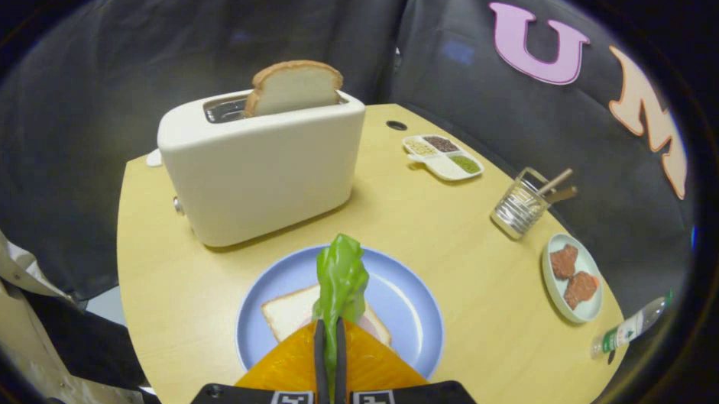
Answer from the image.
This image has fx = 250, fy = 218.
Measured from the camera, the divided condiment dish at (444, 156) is 20 inches away.
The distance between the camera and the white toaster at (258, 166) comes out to 8 inches.
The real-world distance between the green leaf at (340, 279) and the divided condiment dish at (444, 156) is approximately 18 inches.
